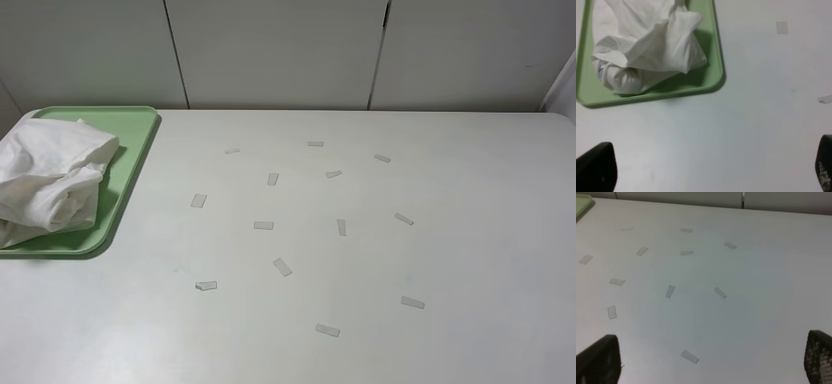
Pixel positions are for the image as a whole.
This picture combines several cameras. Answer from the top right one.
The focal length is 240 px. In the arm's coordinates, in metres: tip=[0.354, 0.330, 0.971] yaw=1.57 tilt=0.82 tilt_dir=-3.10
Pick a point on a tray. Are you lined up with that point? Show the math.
Tray: at (714, 60)
Where the gripper would land if lowered straight down: (716, 188)
Offset right in the picture ≈ 0.003 m
Offset up in the picture ≈ 0.209 m
Picture right, in the arm's axes = (cos(yaw), sin(yaw)) = (cos(1.57), sin(1.57)) = (0.001, 1.000)
Picture up, in the arm's axes = (-sin(yaw), cos(yaw)) = (-1.000, 0.001)
Move = offset right · picture right + offset up · picture up = 0.003 · (0.001, 1.000) + 0.209 · (-1.000, 0.001) = (-0.209, 0.003) m
Goal = tip + move = (0.354, 0.330) + (-0.209, 0.003) = (0.145, 0.333) m
Distance to move = √((-0.209)² + 0.003²) = 0.209 m
Lined up (within 0.02 m)? 0.209 ≥ 0.02, so no
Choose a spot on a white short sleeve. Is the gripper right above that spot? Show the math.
White short sleeve: at (648, 43)
Where the gripper would land if lowered straight down: (716, 188)
Offset right in the picture ≈ -0.084 m
Offset up in the picture ≈ 0.175 m
Picture right, in the arm's axes = (cos(yaw), sin(yaw)) = (cos(1.57), sin(1.57)) = (0.001, 1.000)
Picture up, in the arm's axes = (-sin(yaw), cos(yaw)) = (-1.000, 0.001)
Move = offset right · picture right + offset up · picture up = -0.084 · (0.001, 1.000) + 0.175 · (-1.000, 0.001) = (-0.175, -0.084) m
Goal = tip + move = (0.354, 0.330) + (-0.175, -0.084) = (0.179, 0.246) m
Distance to move = √((-0.175)² + (-0.084)²) = 0.194 m
Lined up (within 0.02 m)? 0.194 ≥ 0.02, so no
